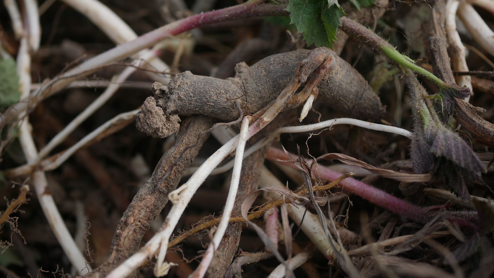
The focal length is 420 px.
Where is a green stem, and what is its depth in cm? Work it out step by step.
Pixel: (385, 49)
Edges: (341, 20), (450, 86)
Span in the image = √((450 − 341)² + (86 − 20)²) = 127 px
Actual span ≈ 5.3 cm
Distance from the camera = focal length × actual span / span in the image = 420 × 5.3 / 127 = 17.5 cm
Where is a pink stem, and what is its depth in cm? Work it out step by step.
Pixel: (382, 196)
Edges: (266, 155), (475, 229)
Span in the image = √((475 − 266)² + (229 − 155)²) = 222 px
Actual span ≈ 9.5 cm
Distance from the camera = focal length × actual span / span in the image = 420 × 9.5 / 222 = 18.0 cm
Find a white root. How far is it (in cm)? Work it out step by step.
Pixel: (40, 175)
Edges: (20, 40), (78, 270)
Span in the image = √((78 − 20)² + (270 − 40)²) = 237 px
Actual span ≈ 12.2 cm
Distance from the camera = focal length × actual span / span in the image = 420 × 12.2 / 237 = 21.6 cm
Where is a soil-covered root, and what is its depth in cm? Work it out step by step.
Pixel: (254, 93)
Edges: (143, 105), (367, 83)
Span in the image = √((367 − 143)² + (105 − 83)²) = 225 px
Actual span ≈ 9.1 cm
Distance from the camera = focal length × actual span / span in the image = 420 × 9.1 / 225 = 17.0 cm
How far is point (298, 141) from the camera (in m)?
0.221
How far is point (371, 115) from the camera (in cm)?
19.1
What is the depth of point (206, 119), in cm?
17.8
